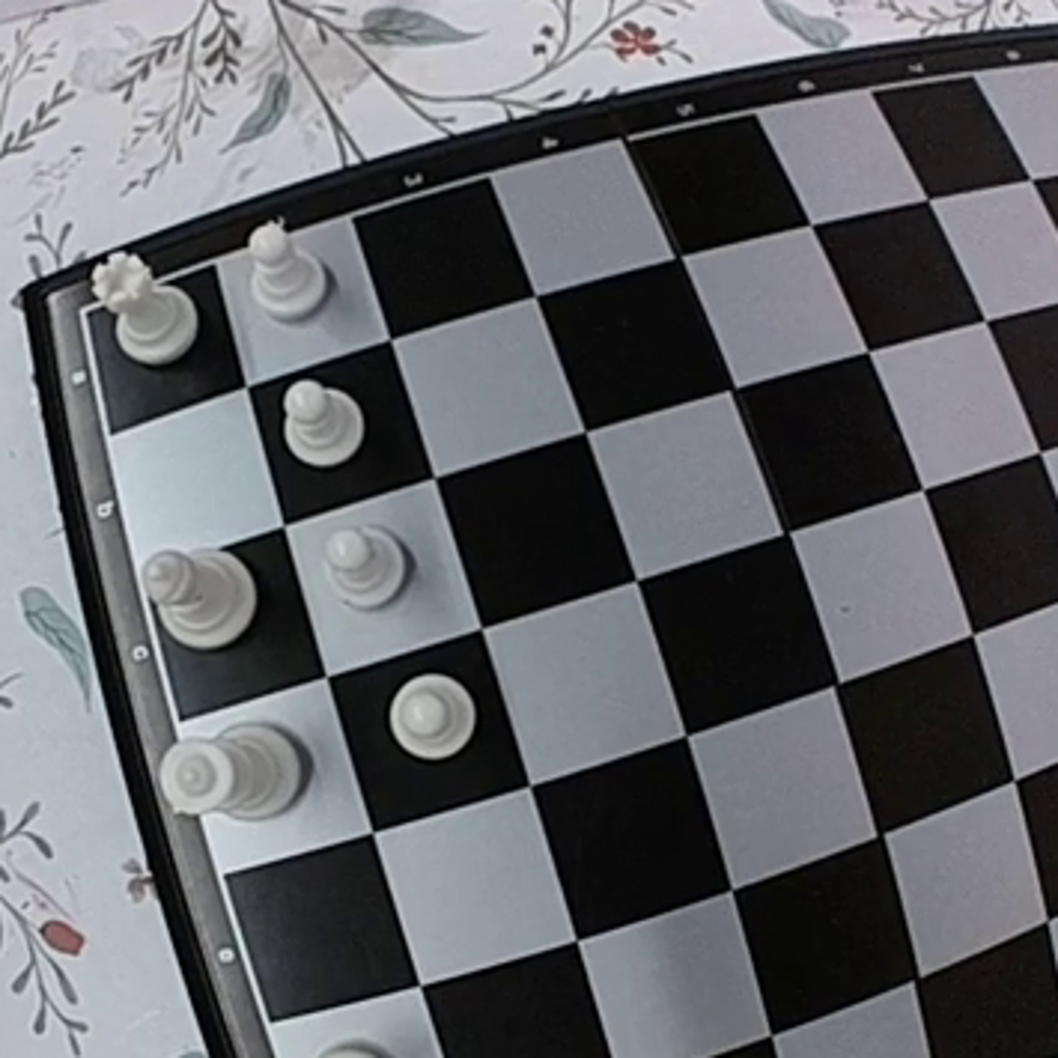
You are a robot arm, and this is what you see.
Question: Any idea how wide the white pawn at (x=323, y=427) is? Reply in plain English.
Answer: The white pawn at (x=323, y=427): about 0.6 inches.

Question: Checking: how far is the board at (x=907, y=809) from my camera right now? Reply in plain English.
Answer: It's about 7.3 inches away.

